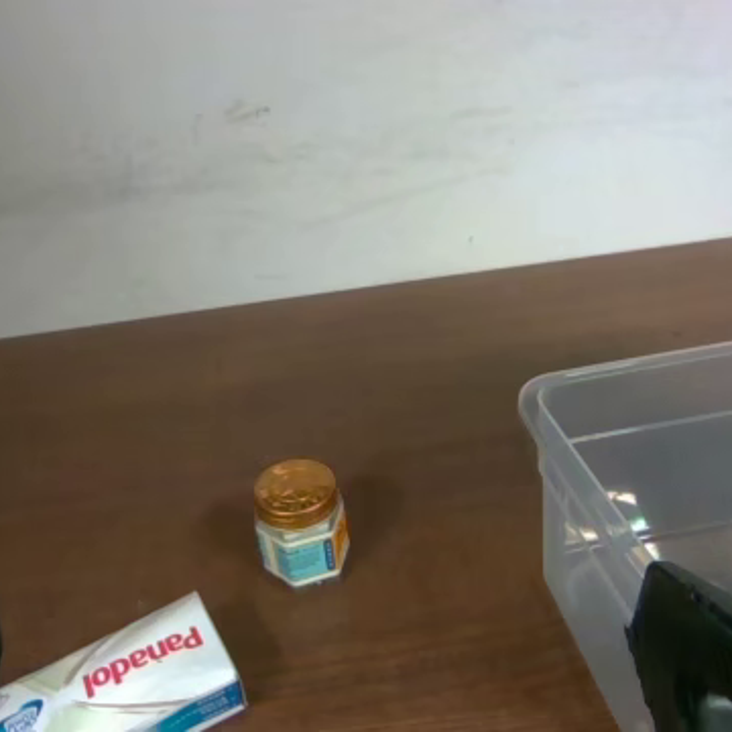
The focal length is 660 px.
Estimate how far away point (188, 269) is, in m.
0.63
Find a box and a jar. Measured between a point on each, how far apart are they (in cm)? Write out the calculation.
Box: pixel (149, 680), depth ≈ 25.9 cm
Jar: pixel (303, 539), depth ≈ 30.7 cm
Difference in the image plane ≈ 7.4 cm
Depth difference = 30.7 - 25.9 = 4.8 cm
Distance = √(difference in the image plane² + depth difference²) = √(7.4² + 4.8²) = 8.8 cm
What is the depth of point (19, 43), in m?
0.54
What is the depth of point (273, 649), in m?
0.29
